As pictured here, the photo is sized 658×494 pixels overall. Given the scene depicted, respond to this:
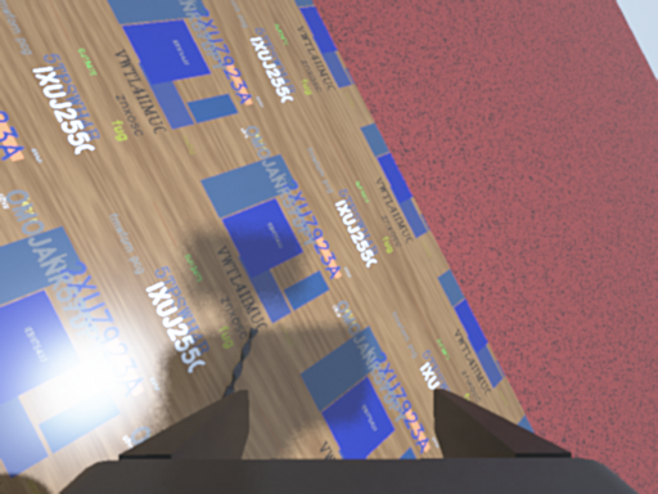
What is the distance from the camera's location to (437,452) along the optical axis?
1.296 feet

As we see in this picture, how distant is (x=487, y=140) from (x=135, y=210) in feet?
6.91

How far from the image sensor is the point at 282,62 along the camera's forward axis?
0.42m

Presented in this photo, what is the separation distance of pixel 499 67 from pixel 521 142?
497mm

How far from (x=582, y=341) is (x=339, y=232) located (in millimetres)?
2198

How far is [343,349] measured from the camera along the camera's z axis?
374 mm

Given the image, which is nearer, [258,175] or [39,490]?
[39,490]

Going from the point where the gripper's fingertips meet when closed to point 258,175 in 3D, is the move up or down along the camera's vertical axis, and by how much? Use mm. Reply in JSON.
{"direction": "up", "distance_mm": 141}

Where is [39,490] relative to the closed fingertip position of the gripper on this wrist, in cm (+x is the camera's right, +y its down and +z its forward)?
(-20.4, 9.9, 9.9)

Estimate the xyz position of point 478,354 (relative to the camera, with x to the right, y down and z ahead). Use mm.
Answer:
(184, 132, 451)

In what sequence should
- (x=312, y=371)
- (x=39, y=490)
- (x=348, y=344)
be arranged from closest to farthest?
1. (x=39, y=490)
2. (x=312, y=371)
3. (x=348, y=344)

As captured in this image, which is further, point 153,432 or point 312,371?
point 312,371

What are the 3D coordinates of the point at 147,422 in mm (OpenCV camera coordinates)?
(-142, 137, 287)

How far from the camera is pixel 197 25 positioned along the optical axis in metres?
0.38

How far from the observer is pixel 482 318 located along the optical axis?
5.683ft

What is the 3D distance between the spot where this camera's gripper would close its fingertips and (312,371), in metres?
0.21

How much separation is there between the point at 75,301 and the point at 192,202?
0.12m

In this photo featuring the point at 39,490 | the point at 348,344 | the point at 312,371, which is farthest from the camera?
the point at 348,344

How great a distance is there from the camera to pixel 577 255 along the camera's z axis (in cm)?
218.1

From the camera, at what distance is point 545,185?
86.47 inches

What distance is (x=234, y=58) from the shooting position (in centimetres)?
39.4

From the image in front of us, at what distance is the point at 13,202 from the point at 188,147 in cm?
14.2

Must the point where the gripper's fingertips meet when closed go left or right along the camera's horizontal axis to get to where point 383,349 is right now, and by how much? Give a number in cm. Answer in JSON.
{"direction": "right", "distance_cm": 5.4}

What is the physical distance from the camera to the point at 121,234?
308mm

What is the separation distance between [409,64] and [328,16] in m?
0.48

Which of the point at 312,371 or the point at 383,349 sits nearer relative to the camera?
the point at 312,371

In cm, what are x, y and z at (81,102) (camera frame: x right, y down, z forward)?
(-21.5, -12.5, 31.8)
